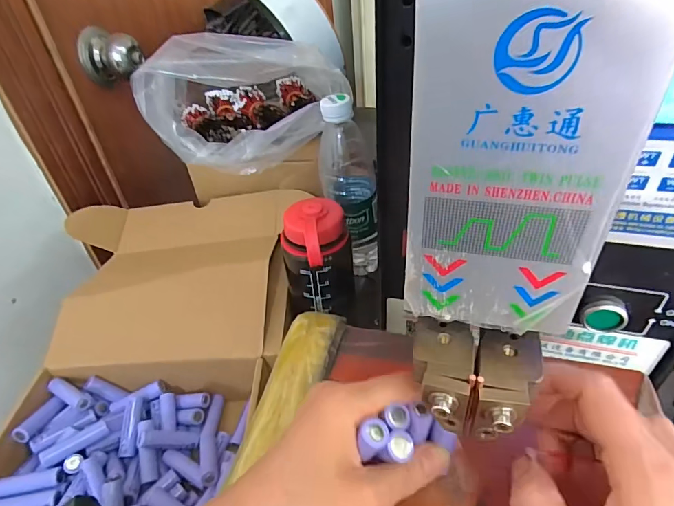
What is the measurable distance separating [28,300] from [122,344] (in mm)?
228

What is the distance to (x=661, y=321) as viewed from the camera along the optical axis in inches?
12.08

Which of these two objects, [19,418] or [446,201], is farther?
[19,418]

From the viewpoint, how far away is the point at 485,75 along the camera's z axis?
12.0cm

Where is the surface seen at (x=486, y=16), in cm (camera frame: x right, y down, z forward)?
(4.0, -6.4, 11.2)

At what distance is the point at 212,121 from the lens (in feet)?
1.802

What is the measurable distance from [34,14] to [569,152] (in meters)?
0.604

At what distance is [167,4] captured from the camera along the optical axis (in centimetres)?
69.6

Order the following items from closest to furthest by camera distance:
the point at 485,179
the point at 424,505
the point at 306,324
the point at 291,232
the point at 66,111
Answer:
the point at 485,179 → the point at 424,505 → the point at 306,324 → the point at 291,232 → the point at 66,111

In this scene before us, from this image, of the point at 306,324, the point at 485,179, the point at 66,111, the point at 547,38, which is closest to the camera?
the point at 547,38

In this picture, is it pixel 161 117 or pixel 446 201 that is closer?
pixel 446 201

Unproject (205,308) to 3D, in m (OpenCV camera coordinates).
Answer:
(-0.148, 0.063, 0.472)

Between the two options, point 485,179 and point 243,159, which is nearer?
point 485,179

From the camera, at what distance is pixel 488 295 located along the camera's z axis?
170 mm

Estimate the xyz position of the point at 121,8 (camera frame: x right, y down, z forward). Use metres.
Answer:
(-0.314, -0.356, 0.607)

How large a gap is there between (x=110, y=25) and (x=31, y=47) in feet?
0.454

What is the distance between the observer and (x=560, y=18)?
107 millimetres

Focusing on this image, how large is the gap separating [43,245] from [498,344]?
57.1 cm

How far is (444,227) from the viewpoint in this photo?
15.6 cm

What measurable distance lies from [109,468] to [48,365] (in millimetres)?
114

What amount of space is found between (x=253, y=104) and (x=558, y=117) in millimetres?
535

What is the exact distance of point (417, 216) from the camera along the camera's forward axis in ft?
0.512

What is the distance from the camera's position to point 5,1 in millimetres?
451
